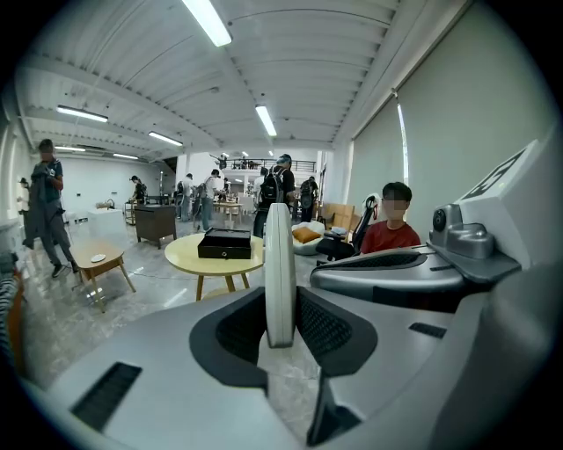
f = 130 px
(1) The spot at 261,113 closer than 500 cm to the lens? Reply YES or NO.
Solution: YES
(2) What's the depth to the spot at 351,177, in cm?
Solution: 293.2 cm
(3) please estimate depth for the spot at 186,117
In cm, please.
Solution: 237.5 cm
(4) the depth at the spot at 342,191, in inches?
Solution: 124.1 in
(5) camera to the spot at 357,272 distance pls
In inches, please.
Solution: 3.3 in
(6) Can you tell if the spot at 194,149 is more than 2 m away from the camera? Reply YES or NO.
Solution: YES
